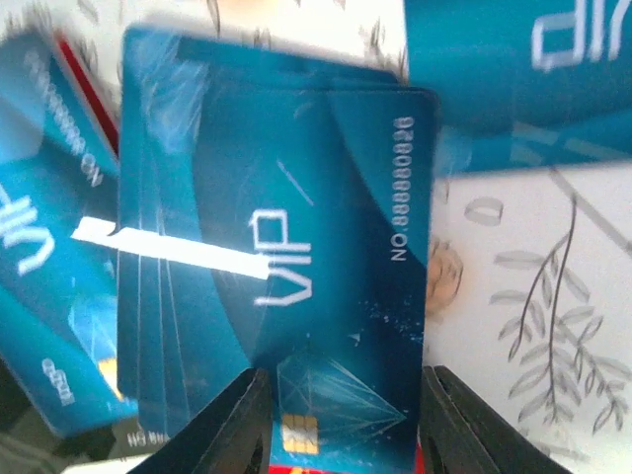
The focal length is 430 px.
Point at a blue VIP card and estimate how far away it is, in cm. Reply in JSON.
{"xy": [19, 175], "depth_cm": 9.2}
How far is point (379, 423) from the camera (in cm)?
9.0
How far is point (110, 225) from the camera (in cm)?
9.1
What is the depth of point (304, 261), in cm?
8.3
